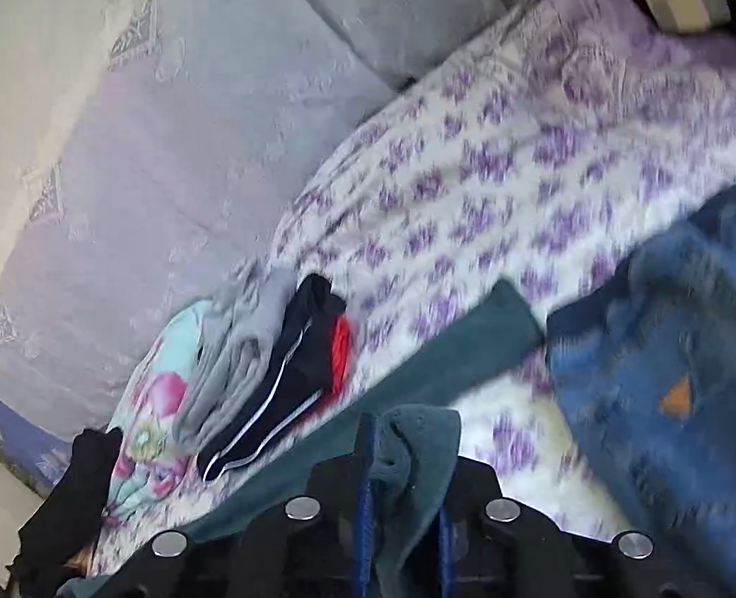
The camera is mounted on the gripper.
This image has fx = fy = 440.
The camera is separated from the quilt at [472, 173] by 57.4 centimeters.
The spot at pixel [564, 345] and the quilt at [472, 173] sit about 35.9 centimeters from each other.
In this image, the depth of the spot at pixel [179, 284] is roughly 91.2 centimeters.
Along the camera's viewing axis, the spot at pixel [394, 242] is 63.9 centimeters out.
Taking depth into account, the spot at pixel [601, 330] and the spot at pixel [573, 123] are 35.5 centimeters apart.
